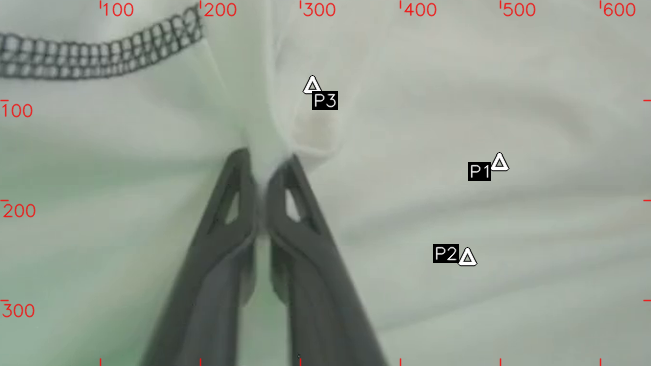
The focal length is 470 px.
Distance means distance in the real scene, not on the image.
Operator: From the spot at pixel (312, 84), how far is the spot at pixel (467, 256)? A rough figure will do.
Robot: 0.07 m.
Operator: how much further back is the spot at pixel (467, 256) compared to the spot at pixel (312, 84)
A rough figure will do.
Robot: 0.03 m.
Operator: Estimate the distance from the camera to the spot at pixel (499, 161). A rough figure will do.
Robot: 0.15 m.
